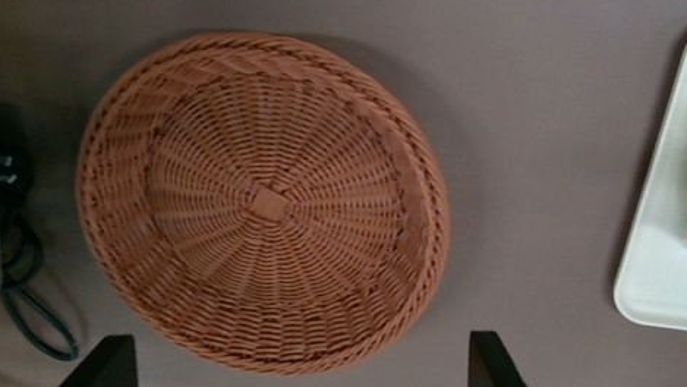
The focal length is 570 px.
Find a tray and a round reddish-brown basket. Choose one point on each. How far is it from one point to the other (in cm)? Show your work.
Tray: at (674, 283), depth ≈ 48.3 cm
Round reddish-brown basket: at (264, 201), depth ≈ 47.4 cm
Offset across the image ≈ 35.6 cm
Depth offset = 48.3 - 47.4 = 0.9 cm
Distance = sqrt(offset across the image^2 + depth offset^2) = sqrt(35.6^2 + 0.9^2) = 35.6 cm
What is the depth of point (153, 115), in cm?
44.9
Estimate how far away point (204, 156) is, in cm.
46.6
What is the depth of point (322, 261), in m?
0.494
